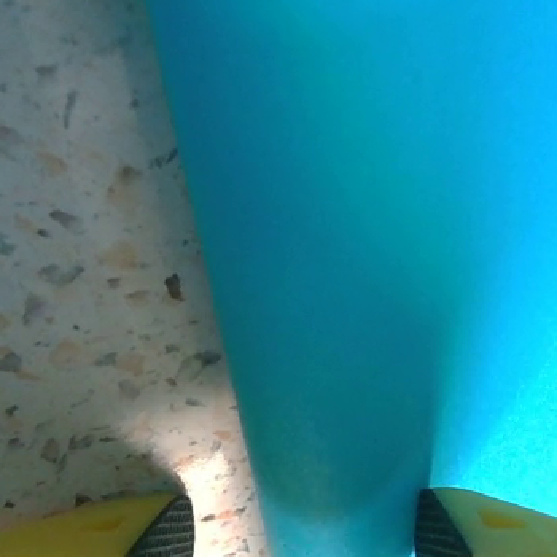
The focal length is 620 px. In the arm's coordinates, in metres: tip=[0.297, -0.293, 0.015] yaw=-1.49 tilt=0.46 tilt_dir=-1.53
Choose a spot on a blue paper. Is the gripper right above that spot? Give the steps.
Blue paper: at (449, 194)
Going straight down, the gripper lands at: (293, 509)
Error right in the picture ≈ 0.023 m
Error up in the picture ≈ 0.046 m
Picture right, in the arm's axes = (cos(yaw), sin(yaw)) = (cos(-1.49), sin(-1.49)) = (0.081, -0.997)
Picture up, in the arm's axes = (-sin(yaw), cos(yaw)) = (0.997, 0.081)
Move = error right × picture right + error up × picture up = 0.023 × (0.081, -0.997) + 0.046 × (0.997, 0.081) = (0.048, -0.019) m
Target = tip + move = (0.297, -0.293) + (0.048, -0.019) = (0.345, -0.312) m
Length of the move = √(0.048² + (-0.019)²) = 0.052 m
Lined up (within 0.02 m)? 0.052 ≥ 0.02, so no
